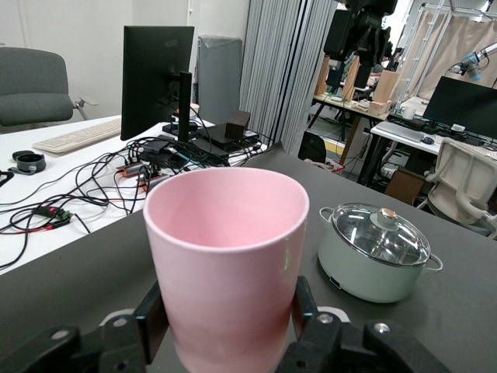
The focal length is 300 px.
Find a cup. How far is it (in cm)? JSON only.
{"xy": [225, 256], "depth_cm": 9.5}
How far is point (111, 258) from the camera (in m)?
0.68
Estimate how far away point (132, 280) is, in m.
0.64
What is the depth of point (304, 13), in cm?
117.7
